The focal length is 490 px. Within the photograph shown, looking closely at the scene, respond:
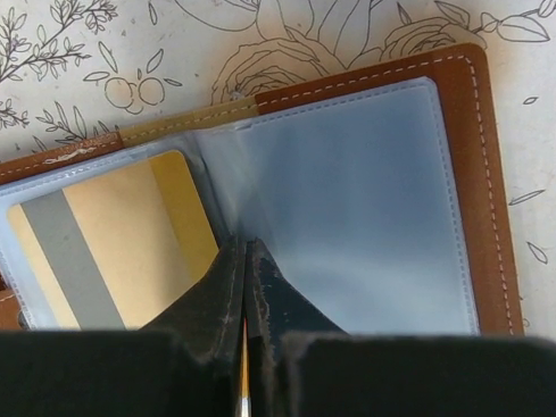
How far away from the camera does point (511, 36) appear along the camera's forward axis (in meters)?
0.121

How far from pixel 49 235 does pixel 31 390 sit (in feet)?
0.406

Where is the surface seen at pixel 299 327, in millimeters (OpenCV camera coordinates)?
(3, 20, 82)

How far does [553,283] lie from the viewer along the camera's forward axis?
142 mm

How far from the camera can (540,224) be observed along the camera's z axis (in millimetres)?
136

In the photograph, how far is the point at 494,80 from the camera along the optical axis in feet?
0.410

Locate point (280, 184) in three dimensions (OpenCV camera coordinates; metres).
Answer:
(0.000, -0.007, 0.138)

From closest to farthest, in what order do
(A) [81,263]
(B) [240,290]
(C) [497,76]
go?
(B) [240,290] < (C) [497,76] < (A) [81,263]

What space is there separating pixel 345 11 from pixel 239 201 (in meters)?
0.059

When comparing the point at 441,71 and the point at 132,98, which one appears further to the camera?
the point at 132,98

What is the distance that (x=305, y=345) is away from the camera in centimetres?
3.3

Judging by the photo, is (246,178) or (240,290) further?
(246,178)

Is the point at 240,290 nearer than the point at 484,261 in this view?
Yes

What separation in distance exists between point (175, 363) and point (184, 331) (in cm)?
4.3

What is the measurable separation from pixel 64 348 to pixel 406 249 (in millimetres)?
117

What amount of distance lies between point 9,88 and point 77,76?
2.5cm

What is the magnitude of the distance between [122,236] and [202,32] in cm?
6.3

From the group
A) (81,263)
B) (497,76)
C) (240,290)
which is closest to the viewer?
(240,290)

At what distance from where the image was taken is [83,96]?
0.476ft

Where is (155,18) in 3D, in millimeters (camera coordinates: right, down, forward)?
(-34, -53, 133)

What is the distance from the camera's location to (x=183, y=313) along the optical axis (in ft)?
0.288

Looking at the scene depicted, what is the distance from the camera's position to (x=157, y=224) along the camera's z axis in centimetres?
14.2

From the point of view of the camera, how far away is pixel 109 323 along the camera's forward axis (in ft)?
0.499
